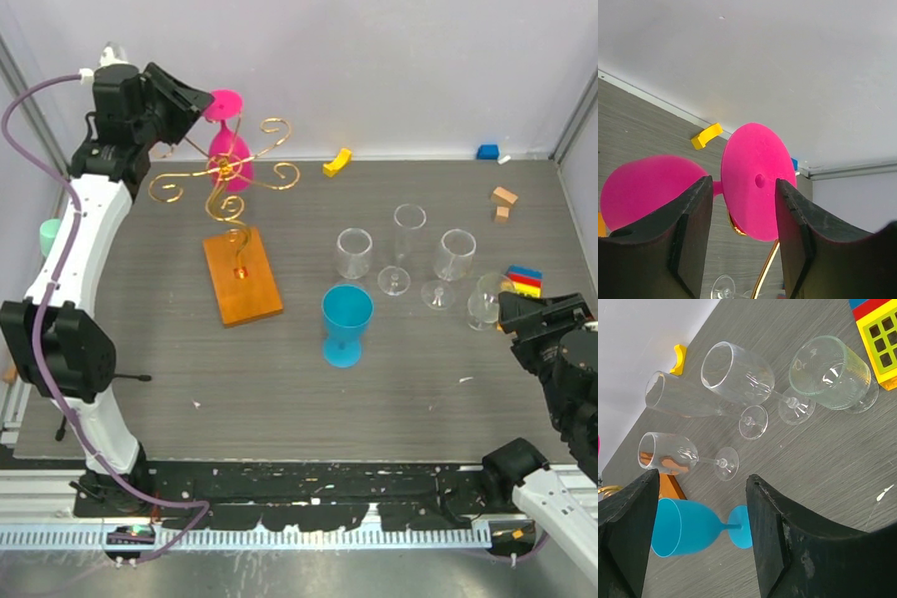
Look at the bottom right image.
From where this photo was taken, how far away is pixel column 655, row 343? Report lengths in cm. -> 69.0 centimetres.
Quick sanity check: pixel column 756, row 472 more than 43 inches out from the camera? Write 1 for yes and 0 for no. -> 0
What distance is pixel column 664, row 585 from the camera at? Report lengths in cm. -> 61.0 centimetres.
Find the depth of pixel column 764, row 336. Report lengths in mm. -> 527 millimetres.
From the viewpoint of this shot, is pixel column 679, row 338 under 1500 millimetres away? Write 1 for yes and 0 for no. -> 1
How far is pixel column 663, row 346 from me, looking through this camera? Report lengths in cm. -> 70.8 centimetres.
